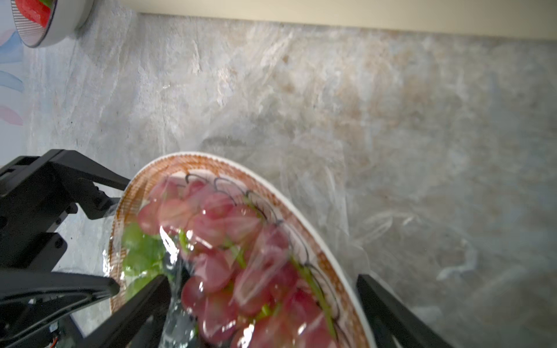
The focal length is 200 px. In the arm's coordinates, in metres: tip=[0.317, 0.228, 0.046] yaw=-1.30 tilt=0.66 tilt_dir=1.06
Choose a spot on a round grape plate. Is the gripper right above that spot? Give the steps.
Round grape plate: at (196, 166)
Spot straight below the gripper: (268, 285)
Gap right in the image ≈ -0.047 m
Gap up in the image ≈ 0.055 m
Image right, in the arm's axes = (cos(yaw), sin(yaw)) = (cos(-1.30), sin(-1.30)) = (0.267, -0.964)
Image up, in the arm's axes = (-sin(yaw), cos(yaw)) = (0.964, 0.267)
Move = gap right × image right + gap up × image up = -0.047 × (0.267, -0.964) + 0.055 × (0.964, 0.267) = (0.040, 0.060) m
Goal = tip + move = (0.317, 0.228) + (0.040, 0.060) = (0.357, 0.288) m
Distance to move = √(0.040² + 0.060²) = 0.072 m
Lined up (within 0.02 m)? 0.072 ≥ 0.02, so no
